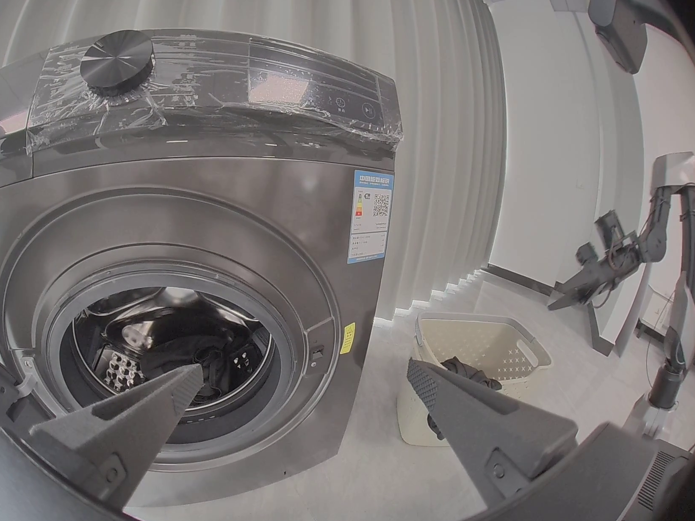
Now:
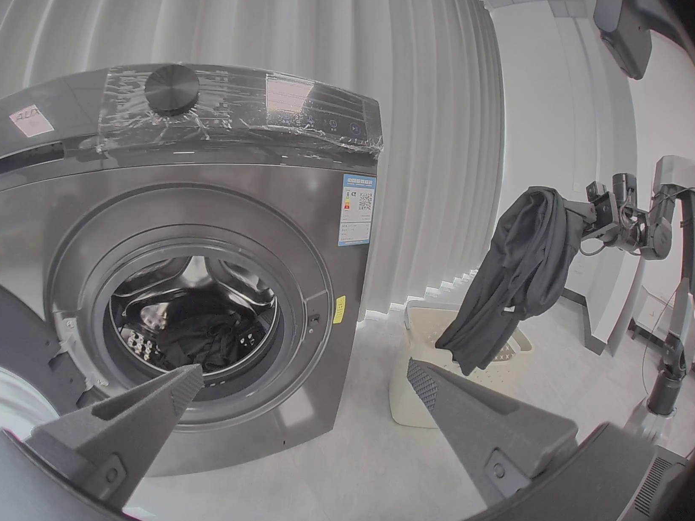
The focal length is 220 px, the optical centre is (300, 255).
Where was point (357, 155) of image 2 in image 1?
[371, 146]
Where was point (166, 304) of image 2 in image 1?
[150, 323]
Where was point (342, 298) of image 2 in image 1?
[352, 325]
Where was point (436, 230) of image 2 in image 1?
[442, 230]
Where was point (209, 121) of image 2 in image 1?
[166, 98]
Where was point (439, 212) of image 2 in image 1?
[445, 212]
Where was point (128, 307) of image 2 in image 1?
[109, 327]
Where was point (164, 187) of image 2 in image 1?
[109, 195]
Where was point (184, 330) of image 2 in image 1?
[170, 353]
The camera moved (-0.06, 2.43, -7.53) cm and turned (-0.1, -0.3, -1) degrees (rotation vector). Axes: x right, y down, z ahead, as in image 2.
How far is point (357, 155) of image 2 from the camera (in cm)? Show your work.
Match in image 1: (371, 146)
Lens distortion: too large to triangulate
Estimated depth ≈ 29.8 cm
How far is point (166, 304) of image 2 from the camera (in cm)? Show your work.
Match in image 1: (150, 323)
Lens distortion: too large to triangulate
Estimated depth ≈ 54.5 cm
